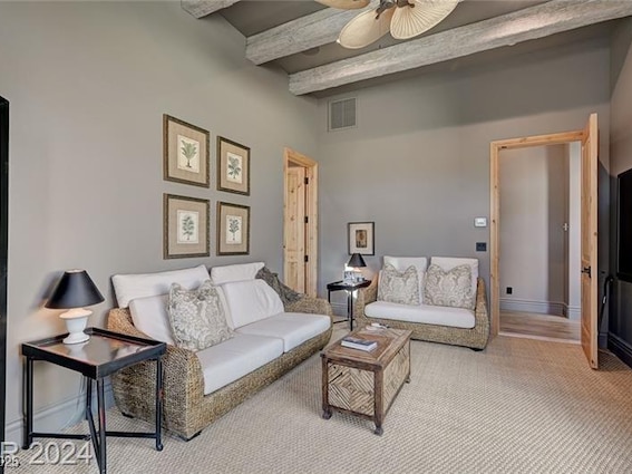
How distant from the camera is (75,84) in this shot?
218cm

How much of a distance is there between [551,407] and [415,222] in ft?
8.73

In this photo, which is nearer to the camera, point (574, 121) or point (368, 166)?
point (574, 121)

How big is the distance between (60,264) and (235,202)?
1.79 m

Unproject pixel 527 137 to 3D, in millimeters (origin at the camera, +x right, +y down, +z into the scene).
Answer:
(2504, -1173, 3972)

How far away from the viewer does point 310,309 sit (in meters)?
3.52

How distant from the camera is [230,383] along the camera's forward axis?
2142 mm

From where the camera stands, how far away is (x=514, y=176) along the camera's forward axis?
5297 mm

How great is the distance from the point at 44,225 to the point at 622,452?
3.54 meters

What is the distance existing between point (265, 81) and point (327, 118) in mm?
1289

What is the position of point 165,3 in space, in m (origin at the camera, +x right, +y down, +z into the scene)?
(-1.26, -1.95, 2.80)

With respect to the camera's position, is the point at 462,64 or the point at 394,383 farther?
the point at 462,64

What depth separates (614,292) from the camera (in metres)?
3.55

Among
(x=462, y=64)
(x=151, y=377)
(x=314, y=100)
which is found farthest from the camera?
(x=314, y=100)

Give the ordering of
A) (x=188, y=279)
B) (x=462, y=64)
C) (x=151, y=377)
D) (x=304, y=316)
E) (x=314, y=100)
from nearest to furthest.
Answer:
(x=151, y=377), (x=188, y=279), (x=304, y=316), (x=462, y=64), (x=314, y=100)

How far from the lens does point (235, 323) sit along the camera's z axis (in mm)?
2895

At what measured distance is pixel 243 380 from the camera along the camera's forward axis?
225cm

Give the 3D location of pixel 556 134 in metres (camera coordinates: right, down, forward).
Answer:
(2.75, -1.17, 3.84)

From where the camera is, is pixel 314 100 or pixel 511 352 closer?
pixel 511 352

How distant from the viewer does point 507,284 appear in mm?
5418

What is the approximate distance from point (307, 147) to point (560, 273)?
4240 millimetres

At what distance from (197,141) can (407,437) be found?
2.87 meters

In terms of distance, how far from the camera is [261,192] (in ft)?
13.3
